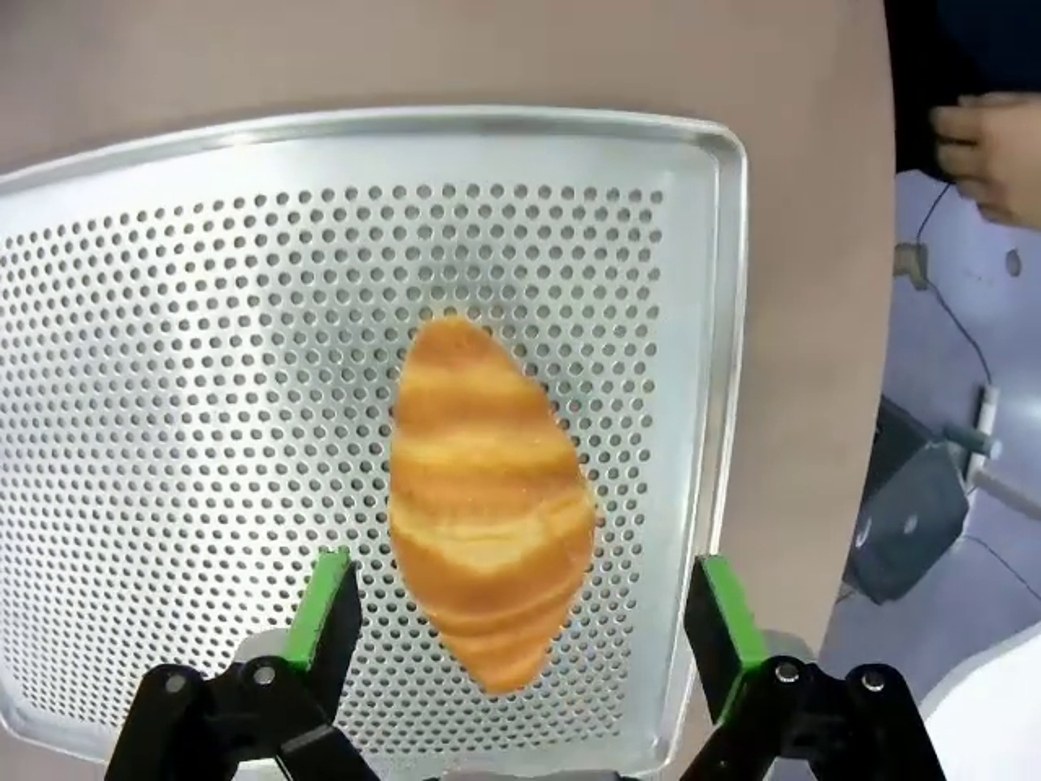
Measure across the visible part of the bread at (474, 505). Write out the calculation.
True size ~ 6.6 cm
Edge pixels: (390, 539), (579, 463)
Size in the image = sqrt((579 - 390)**2 + (539 - 463)**2) = 204 px
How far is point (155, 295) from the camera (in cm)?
18.4
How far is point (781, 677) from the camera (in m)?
0.086
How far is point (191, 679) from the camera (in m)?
0.080
